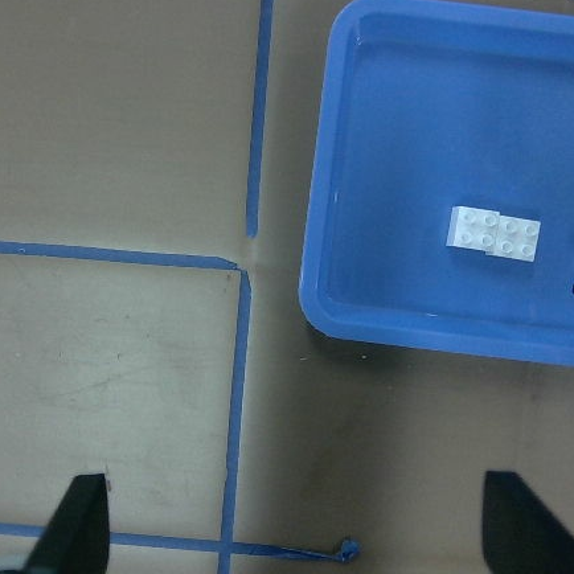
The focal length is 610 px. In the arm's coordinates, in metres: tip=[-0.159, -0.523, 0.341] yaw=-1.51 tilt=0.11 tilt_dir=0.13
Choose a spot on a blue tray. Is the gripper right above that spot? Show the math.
Blue tray: pixel (501, 110)
Where the gripper would land: (273, 327)
Gap right in the picture ≈ 0.189 m
Gap up in the picture ≈ 0.174 m
Picture right, in the arm's axes = (cos(yaw), sin(yaw)) = (cos(-1.51), sin(-1.51)) = (0.061, -0.998)
Picture up, in the arm's axes = (-sin(yaw), cos(yaw)) = (0.998, 0.061)
Move = gap right · picture right + gap up · picture up = 0.189 · (0.061, -0.998) + 0.174 · (0.998, 0.061) = (0.185, -0.178) m
Target = tip + move = (-0.159, -0.523) + (0.185, -0.178) = (0.026, -0.701) m
Length of the move = √(0.185² + (-0.178)²) = 0.257 m
Lined up (within 0.02 m)? 0.257 ≥ 0.02, so no
